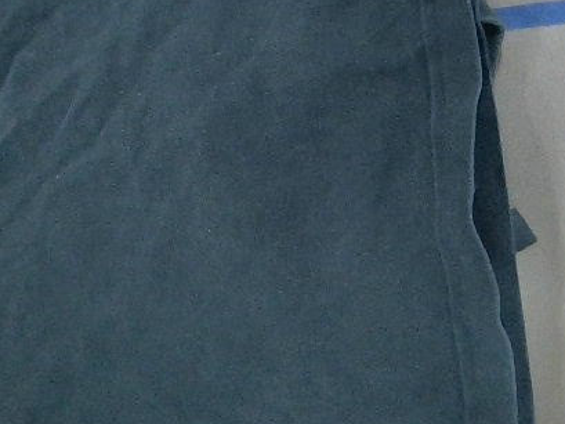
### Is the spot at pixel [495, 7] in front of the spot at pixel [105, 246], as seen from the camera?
Yes

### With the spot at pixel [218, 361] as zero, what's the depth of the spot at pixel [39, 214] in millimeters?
52

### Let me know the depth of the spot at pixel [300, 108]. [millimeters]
293

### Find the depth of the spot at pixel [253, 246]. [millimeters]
307

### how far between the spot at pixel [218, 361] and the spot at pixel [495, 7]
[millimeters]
206

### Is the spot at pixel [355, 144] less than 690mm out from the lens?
Yes

